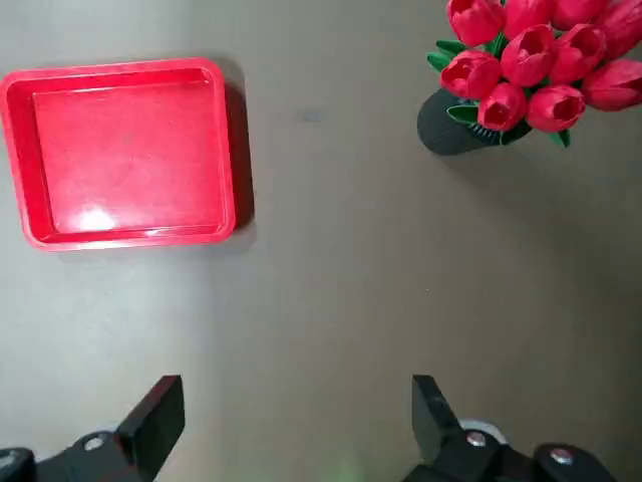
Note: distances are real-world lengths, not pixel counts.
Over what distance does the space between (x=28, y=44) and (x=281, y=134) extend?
1.305 feet

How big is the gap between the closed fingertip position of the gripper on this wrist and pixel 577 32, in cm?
28.0

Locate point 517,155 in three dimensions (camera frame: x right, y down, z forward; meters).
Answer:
(0.293, -0.132, 0.580)

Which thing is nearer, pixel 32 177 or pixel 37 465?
pixel 37 465

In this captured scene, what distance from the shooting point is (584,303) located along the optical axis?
0.613 meters

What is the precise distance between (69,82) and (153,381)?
48.6cm

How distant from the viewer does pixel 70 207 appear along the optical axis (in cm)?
61.0

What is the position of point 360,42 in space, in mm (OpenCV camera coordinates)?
(56, -291, 562)

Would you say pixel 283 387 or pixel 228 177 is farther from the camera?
pixel 283 387

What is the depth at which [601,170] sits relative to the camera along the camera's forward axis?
22.84 inches

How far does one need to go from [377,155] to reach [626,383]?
1.812 ft

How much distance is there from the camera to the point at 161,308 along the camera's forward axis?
2.086 feet

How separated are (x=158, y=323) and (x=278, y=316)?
19.9 cm

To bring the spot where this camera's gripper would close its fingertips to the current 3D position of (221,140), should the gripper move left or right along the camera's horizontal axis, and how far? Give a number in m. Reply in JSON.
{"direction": "left", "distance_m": 0.136}

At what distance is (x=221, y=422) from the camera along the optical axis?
66.5 cm

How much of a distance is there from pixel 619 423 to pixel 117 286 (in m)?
0.860

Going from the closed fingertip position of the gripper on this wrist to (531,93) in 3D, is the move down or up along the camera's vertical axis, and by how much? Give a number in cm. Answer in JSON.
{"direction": "up", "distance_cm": 16.5}

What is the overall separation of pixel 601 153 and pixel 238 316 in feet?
2.012

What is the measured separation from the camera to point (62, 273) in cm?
63.1

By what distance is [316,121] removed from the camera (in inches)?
22.88

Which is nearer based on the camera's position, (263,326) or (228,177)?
(228,177)

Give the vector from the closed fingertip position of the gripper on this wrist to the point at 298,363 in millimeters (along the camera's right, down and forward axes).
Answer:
(-31, 145, 488)

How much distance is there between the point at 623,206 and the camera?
1.928 ft

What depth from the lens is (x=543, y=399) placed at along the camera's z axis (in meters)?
0.641

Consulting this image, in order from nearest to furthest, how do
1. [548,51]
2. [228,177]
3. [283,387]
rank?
[548,51], [228,177], [283,387]

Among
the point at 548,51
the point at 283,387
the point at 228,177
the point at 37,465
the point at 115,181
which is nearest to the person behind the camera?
the point at 37,465

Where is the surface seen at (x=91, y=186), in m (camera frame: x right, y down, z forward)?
(-0.361, -0.089, 0.604)
